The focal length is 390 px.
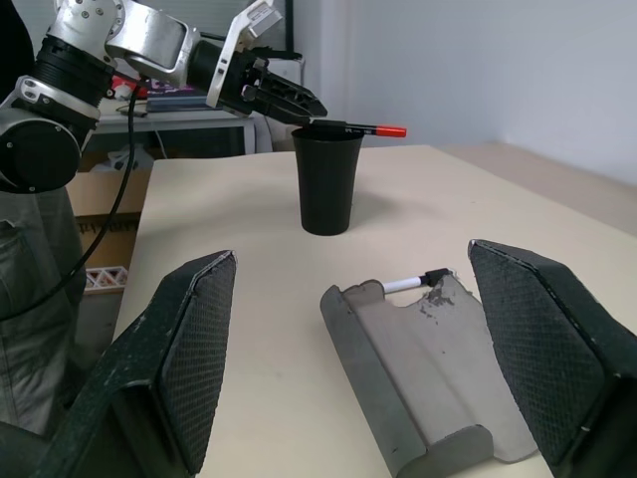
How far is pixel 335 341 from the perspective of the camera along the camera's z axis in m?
0.290

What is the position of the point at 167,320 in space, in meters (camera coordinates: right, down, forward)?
(-0.025, 0.014, 0.067)

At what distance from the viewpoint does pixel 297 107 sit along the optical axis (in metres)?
0.392

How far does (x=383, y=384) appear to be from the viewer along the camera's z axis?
0.771ft

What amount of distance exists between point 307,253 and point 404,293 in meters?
0.118

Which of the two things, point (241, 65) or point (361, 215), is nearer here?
point (241, 65)

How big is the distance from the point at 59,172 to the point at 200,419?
33.7 centimetres

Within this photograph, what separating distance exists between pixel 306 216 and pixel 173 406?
410 millimetres

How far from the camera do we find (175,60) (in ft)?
1.186

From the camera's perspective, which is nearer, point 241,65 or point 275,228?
point 241,65

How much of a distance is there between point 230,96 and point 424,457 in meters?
0.336

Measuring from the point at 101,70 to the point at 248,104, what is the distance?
133 mm

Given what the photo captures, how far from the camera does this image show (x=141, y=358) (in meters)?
0.060

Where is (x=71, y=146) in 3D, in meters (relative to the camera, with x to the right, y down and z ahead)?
(-0.208, -0.076, 0.332)

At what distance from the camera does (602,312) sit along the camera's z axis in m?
0.065

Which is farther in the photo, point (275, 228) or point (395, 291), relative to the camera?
point (275, 228)

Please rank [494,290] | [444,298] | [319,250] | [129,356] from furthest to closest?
[319,250]
[444,298]
[494,290]
[129,356]

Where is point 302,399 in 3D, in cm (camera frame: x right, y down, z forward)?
(-0.9, 10.8, 25.9)

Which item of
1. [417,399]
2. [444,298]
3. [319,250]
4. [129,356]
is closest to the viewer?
[129,356]

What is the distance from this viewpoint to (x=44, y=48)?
334mm

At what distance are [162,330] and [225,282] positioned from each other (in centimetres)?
2.9

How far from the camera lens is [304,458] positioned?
222 millimetres

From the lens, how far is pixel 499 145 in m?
0.873
